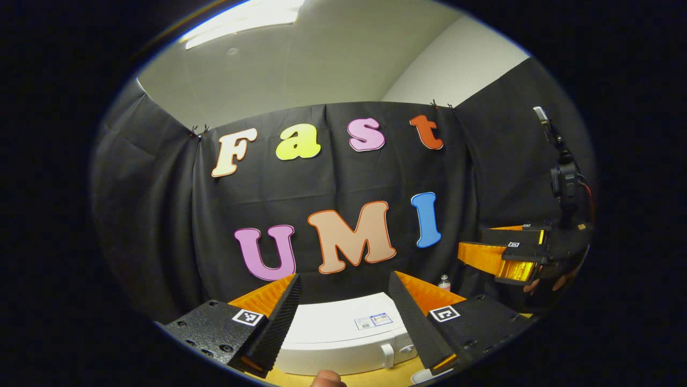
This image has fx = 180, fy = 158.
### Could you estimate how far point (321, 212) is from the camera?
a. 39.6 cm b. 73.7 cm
b

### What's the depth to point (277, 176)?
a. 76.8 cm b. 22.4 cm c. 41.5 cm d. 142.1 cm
a

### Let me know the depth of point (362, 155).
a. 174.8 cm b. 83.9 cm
b

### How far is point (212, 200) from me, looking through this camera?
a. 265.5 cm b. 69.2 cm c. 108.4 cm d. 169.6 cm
b

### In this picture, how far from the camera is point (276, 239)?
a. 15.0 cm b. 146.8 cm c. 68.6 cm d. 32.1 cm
c

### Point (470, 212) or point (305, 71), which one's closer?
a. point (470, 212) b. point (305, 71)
a

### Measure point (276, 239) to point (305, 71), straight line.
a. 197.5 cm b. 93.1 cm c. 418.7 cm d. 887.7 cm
a

